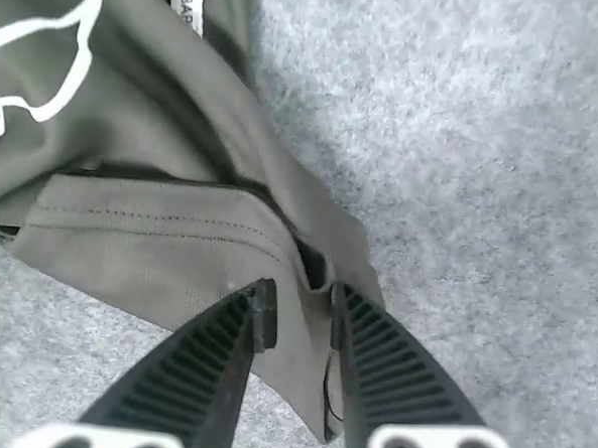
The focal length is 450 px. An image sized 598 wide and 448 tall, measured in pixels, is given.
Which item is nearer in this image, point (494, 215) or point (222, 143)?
point (222, 143)

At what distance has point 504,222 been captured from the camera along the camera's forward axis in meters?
0.174

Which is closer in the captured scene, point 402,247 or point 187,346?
point 187,346

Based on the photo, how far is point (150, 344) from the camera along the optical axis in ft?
0.609

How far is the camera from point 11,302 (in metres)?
0.178

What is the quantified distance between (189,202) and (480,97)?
0.107 m

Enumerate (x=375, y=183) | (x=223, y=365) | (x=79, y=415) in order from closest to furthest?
1. (x=223, y=365)
2. (x=375, y=183)
3. (x=79, y=415)

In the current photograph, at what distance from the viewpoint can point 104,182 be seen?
0.148 metres

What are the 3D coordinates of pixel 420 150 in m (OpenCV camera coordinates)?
(0.044, -0.027, 0.164)

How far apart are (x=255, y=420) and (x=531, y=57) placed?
7.06 inches

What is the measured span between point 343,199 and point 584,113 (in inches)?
3.61

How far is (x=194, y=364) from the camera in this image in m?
0.095

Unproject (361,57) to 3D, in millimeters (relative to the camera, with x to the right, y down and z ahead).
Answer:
(21, -57, 154)

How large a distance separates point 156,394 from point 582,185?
165mm

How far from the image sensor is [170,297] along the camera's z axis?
157 millimetres

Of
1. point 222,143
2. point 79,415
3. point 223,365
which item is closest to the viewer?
point 223,365

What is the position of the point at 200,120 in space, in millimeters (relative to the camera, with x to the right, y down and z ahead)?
(-31, -33, 144)

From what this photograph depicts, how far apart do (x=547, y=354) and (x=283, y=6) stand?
17.4cm

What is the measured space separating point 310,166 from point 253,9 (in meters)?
0.055

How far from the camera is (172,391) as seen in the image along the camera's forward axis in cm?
8.8

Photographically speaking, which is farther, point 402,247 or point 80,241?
point 402,247

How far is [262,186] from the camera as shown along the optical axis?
150mm

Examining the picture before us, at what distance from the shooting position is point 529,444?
0.208 metres
